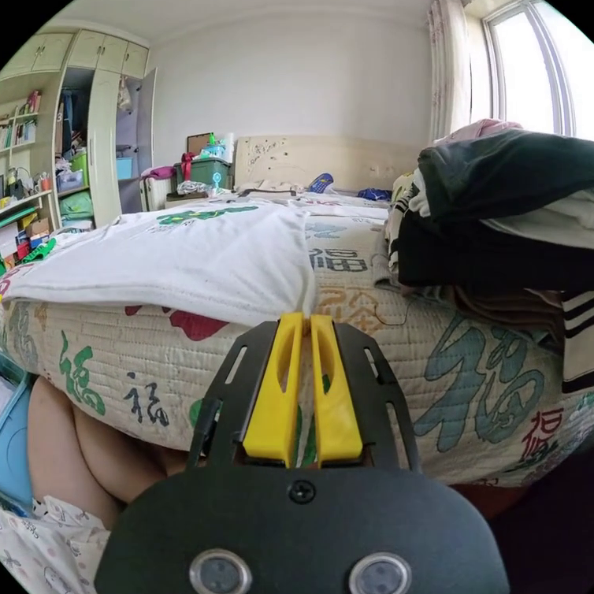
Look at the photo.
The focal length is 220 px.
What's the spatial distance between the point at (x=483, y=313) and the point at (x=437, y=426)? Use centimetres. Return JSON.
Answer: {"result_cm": 20.3}
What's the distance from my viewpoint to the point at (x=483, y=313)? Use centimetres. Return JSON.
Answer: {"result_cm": 29.7}
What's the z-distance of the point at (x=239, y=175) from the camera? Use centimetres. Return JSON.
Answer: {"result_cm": 411.7}
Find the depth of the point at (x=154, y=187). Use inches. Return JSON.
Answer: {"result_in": 140.8}
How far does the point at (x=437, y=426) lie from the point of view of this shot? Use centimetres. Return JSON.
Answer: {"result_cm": 26.6}
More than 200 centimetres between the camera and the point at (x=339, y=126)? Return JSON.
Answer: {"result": true}
